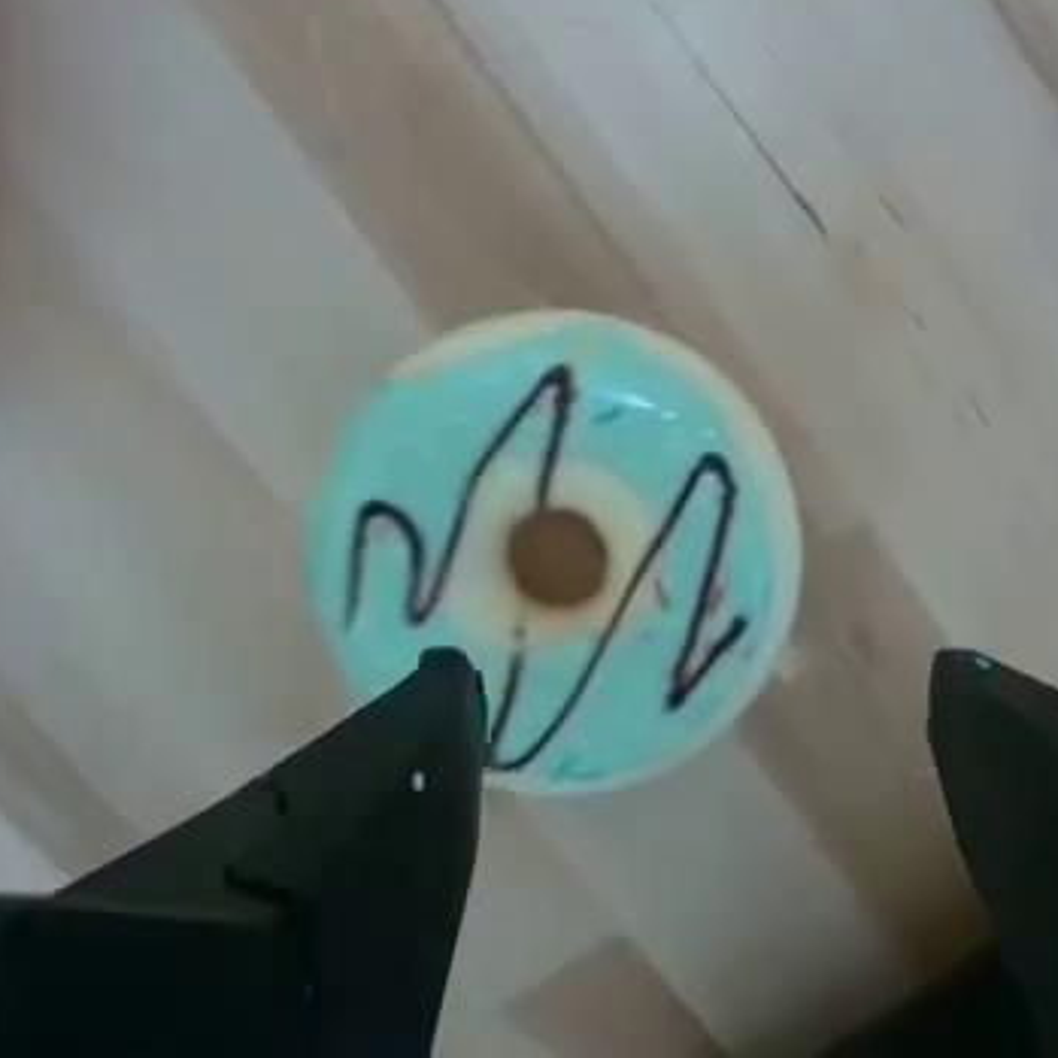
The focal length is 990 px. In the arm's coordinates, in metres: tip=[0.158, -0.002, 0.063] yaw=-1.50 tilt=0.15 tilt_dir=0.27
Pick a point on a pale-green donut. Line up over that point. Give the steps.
Pale-green donut: at (553, 559)
Spot straight below the gripper: (690, 572)
Offset right in the image ≈ -0.022 m
Offset up in the image ≈ 0.002 m
Image right, in the arm's axes = (cos(yaw), sin(yaw)) = (cos(-1.50), sin(-1.50)) = (0.071, -0.997)
Image up, in the arm's axes = (-sin(yaw), cos(yaw)) = (0.997, 0.071)
Move = offset right × image right + offset up × image up = -0.022 × (0.071, -0.997) + 0.002 × (0.997, 0.071) = (0.000, 0.022) m
New position = tip + move = (0.158, -0.002) + (0.000, 0.022) = (0.158, 0.020) m
Length of the move = √(0.000² + 0.022²) = 0.022 m
Lined up to begin with (within 0.02 m)? 0.022 ≥ 0.02, so no
